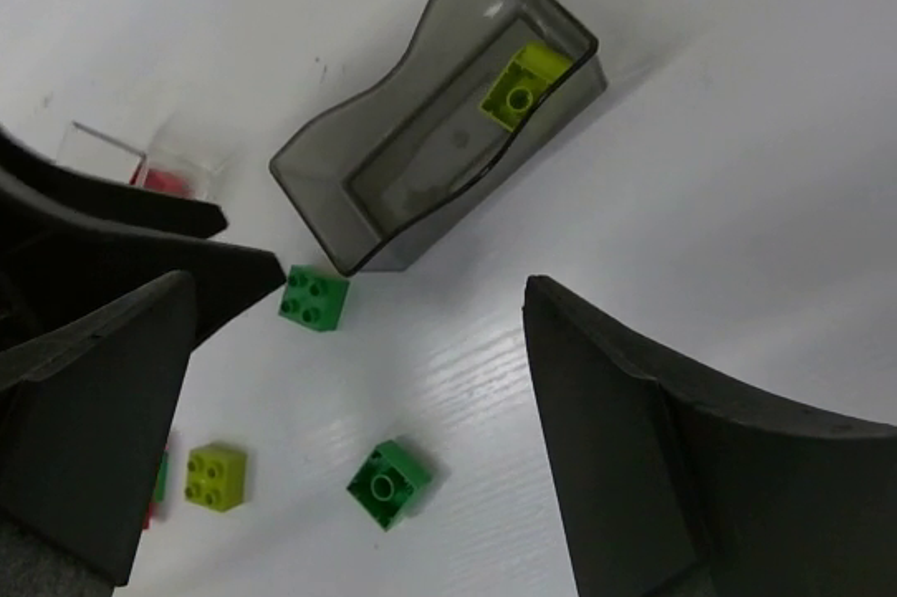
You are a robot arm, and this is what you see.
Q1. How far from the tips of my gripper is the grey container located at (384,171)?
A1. The grey container located at (384,171) lies roughly 0.242 m from the fingertips.

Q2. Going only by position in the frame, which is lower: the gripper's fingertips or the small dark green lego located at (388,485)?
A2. In the frame, the small dark green lego located at (388,485) appears lower than the gripper's fingertips.

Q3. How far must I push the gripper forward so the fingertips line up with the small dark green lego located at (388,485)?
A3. The fingertips would draw level with the small dark green lego located at (388,485) after a forward move of 0.029 m.

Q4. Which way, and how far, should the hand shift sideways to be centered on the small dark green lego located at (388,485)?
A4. Relative to the jaws, the side-to-side position of the small dark green lego located at (388,485) is 0.009 m right.

